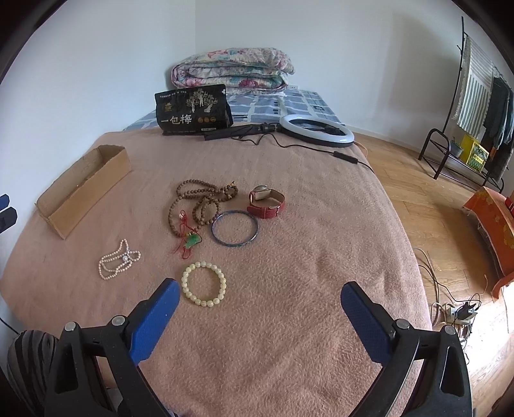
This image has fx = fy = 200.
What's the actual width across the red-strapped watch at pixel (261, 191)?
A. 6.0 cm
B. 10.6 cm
A.

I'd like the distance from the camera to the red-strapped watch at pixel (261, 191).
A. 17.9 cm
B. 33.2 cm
B.

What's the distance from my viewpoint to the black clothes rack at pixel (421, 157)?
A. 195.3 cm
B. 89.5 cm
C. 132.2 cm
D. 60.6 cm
C.

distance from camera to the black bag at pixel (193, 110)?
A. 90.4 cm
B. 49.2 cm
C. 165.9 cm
B.

